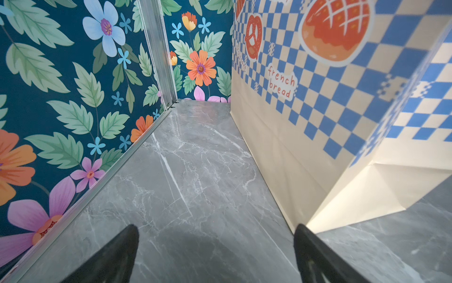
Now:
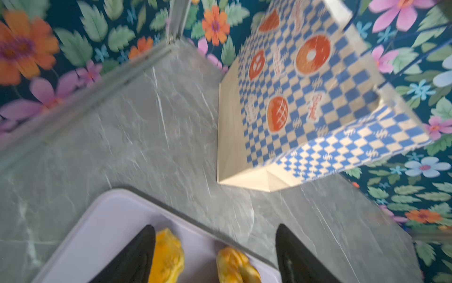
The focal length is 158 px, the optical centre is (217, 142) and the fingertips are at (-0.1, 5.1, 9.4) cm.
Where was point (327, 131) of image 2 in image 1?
out of view
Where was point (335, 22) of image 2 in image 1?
out of view
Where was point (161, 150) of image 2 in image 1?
[180, 222]
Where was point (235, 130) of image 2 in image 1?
[274, 132]
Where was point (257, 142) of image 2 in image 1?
[326, 107]
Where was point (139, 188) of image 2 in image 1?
out of view
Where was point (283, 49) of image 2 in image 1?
out of view
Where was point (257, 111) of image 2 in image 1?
[291, 70]
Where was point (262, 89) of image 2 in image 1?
[278, 40]
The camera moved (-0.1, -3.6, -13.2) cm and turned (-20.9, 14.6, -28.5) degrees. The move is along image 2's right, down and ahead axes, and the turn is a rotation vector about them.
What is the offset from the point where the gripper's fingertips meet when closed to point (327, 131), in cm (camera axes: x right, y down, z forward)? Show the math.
Match in image 1: out of view, so can't triangulate
Depth: about 16.9 cm
Right of the camera: about 11.9 cm
Down from the camera: about -1.1 cm
Offset = (right, down, depth) - fingertips = (11.9, -1.1, 16.9) - (-0.1, 5.1, 9.4) = (12.0, -6.2, 7.5) cm
Between the fingers? no
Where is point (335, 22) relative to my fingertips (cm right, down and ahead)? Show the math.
Match in image 1: out of view, so can't triangulate
Depth: about 18.1 cm
Right of the camera: about 13.6 cm
Down from the camera: about -12.9 cm
Offset = (right, down, depth) - fingertips = (13.6, -12.9, 18.1) - (-0.1, 5.1, 9.4) = (13.7, -18.0, 8.7) cm
Between the fingers? no
